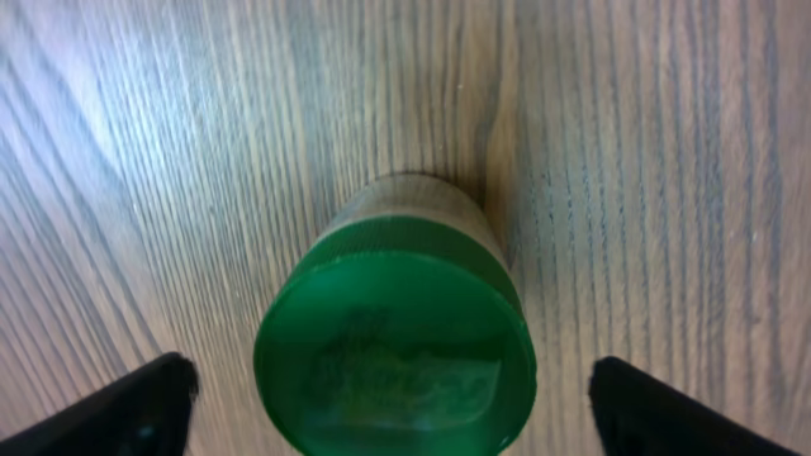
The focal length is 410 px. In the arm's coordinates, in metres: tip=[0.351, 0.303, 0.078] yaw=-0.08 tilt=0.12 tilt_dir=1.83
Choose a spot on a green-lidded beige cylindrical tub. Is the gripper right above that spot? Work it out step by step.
Green-lidded beige cylindrical tub: pixel (395, 355)
Spot straight below the gripper: (400, 377)
Gap right in the picture ≈ -0.002 m
Gap up in the picture ≈ 0.008 m
Picture right, in the arm's axes = (cos(yaw), sin(yaw)) = (cos(-0.08), sin(-0.08)) = (0.997, -0.080)
Picture up, in the arm's axes = (-sin(yaw), cos(yaw)) = (0.080, 0.997)
Move = gap right × picture right + gap up × picture up = -0.002 × (0.997, -0.080) + 0.008 × (0.080, 0.997) = (-0.001, 0.008) m
New position = tip + move = (0.351, 0.303) + (-0.001, 0.008) = (0.350, 0.311) m
Distance to move = √((-0.001)² + 0.008²) = 0.008 m
Lined up (within 0.02 m)? 0.008 < 0.02, so yes
